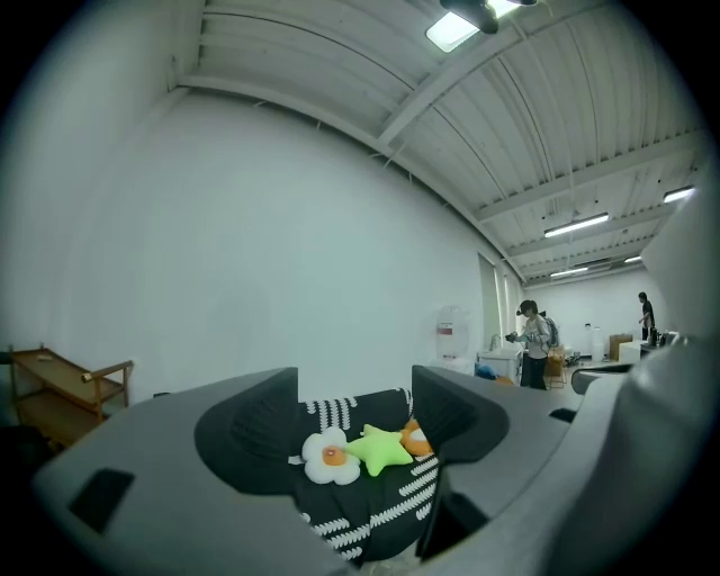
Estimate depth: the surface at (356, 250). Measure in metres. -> 1.19
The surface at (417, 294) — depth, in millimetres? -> 1476
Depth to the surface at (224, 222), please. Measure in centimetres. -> 77
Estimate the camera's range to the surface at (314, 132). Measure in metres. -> 1.17
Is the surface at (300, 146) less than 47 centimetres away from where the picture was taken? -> no
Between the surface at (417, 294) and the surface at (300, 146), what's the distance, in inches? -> 62
